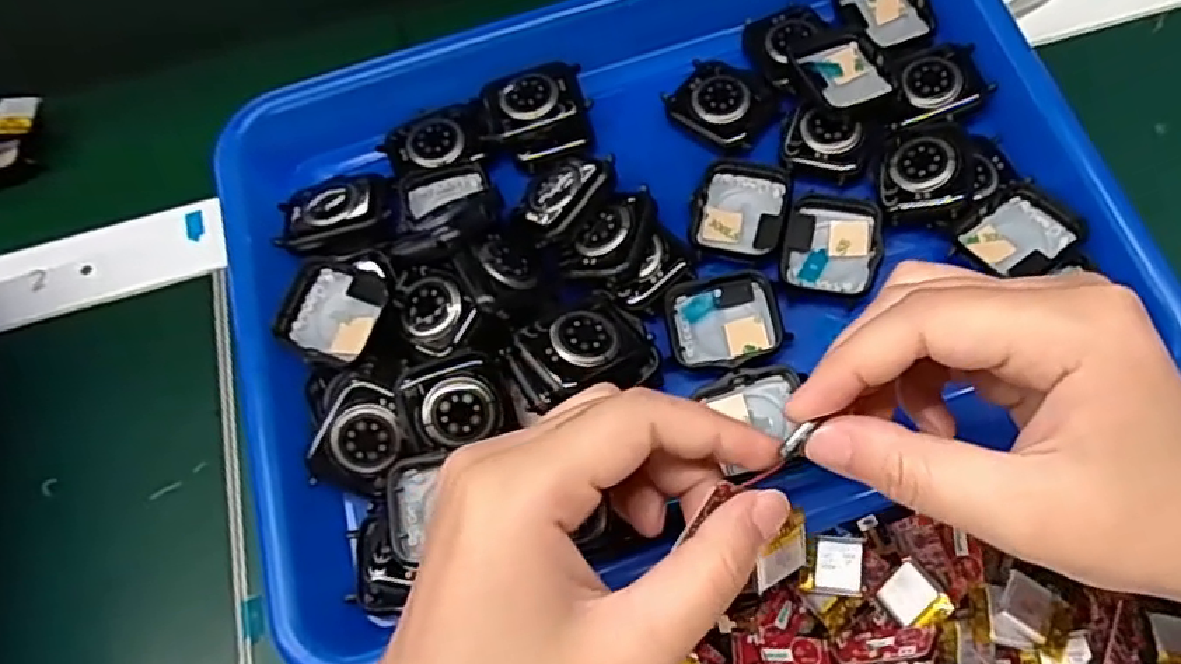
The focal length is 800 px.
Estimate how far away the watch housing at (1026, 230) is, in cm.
30.4
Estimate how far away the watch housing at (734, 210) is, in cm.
32.4
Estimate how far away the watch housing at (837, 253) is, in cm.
31.5
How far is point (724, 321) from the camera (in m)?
0.303
